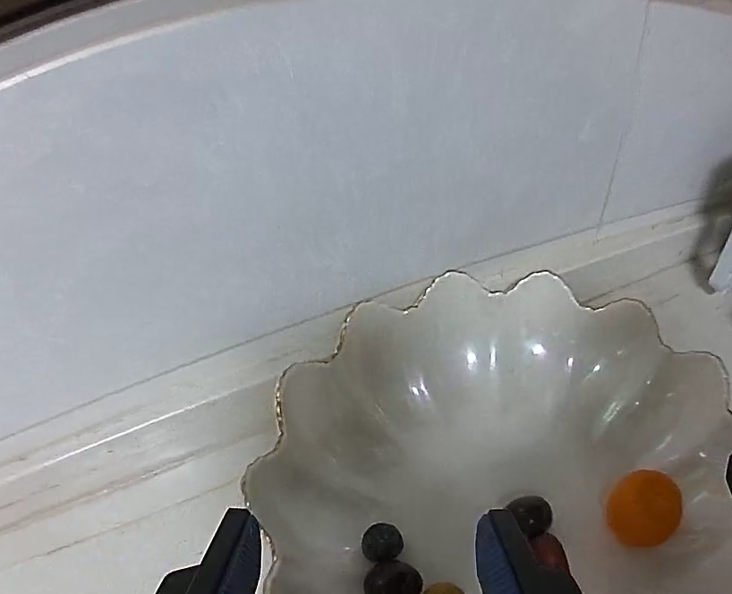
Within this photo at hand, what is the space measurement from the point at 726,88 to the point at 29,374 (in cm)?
53.0

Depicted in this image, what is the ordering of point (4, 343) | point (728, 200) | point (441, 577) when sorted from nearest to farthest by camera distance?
point (4, 343), point (441, 577), point (728, 200)

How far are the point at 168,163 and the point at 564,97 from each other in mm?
226

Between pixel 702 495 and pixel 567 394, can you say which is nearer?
pixel 702 495

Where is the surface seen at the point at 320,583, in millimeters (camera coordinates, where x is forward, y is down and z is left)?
(233, 134, 22)

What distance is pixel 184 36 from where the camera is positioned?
19.8cm

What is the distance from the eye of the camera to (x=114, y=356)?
277 millimetres

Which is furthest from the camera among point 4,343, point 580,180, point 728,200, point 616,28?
point 728,200

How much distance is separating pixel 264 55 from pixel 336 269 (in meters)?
0.133

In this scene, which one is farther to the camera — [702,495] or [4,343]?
[702,495]

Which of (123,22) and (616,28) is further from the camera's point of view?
(616,28)

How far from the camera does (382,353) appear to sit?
0.322 meters

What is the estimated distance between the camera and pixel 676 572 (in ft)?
0.796

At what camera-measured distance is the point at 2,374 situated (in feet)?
0.805

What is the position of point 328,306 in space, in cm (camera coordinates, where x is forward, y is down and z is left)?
(32.8, 0.5, 2.2)

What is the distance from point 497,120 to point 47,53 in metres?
0.230

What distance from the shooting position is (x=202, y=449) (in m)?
0.327

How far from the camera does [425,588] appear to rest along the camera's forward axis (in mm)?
254

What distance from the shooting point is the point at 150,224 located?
24.3cm

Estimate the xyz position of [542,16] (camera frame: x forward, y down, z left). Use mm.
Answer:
(261, -155, -93)

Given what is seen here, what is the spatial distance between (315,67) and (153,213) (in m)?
0.098

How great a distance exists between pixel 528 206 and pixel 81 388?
29.6 cm

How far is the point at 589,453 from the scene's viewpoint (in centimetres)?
31.1
